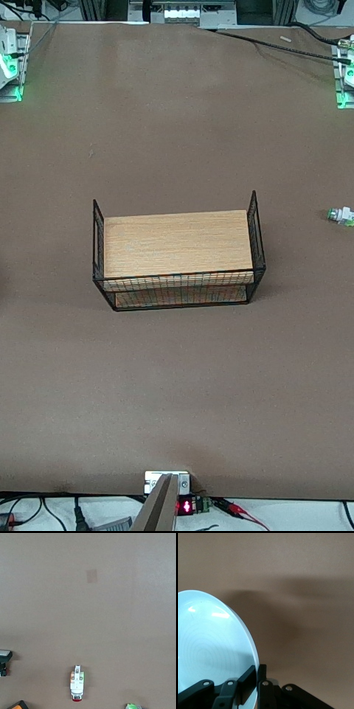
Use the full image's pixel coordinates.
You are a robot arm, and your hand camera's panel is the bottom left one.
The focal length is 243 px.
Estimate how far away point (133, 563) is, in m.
0.540
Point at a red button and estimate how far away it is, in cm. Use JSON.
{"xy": [77, 683], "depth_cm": 55.2}
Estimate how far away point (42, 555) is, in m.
0.538
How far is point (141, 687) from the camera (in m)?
0.589
